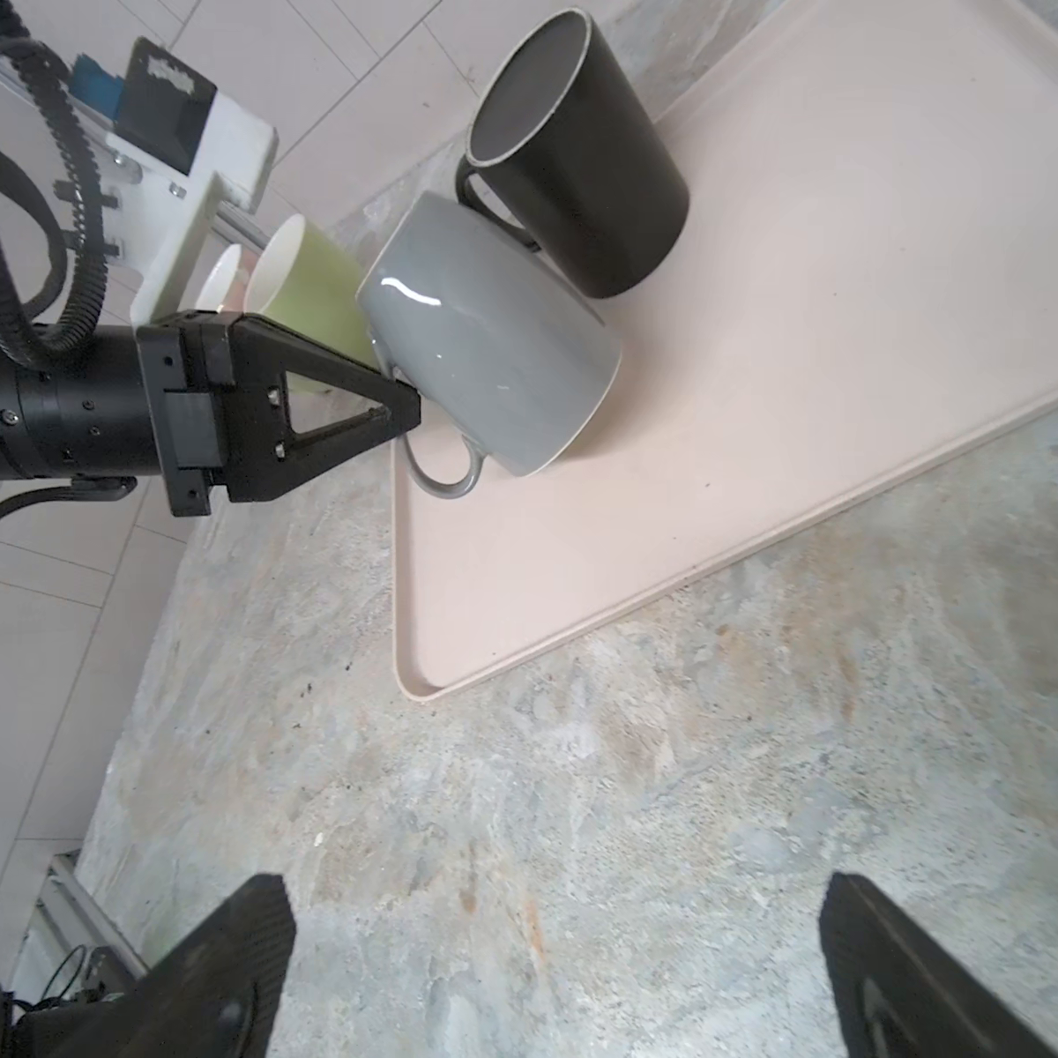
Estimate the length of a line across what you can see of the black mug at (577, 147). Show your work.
Real size ≈ 12.1 cm
Edges: (491, 84), (682, 225)
Apparent size = √((682 − 491)² + (225 − 84)²) = 237 px
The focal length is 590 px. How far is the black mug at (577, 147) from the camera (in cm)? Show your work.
Depth = focal length × real size / apparent size = 590 × 12.1 / 237 = 30.1 cm
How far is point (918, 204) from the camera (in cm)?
24.7
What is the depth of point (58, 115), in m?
0.186
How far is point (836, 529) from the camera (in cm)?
23.1
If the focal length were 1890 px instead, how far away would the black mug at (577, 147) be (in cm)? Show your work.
Depth = focal length × real size / apparent size = 1890 × 12.1 / 237 = 96.5 cm
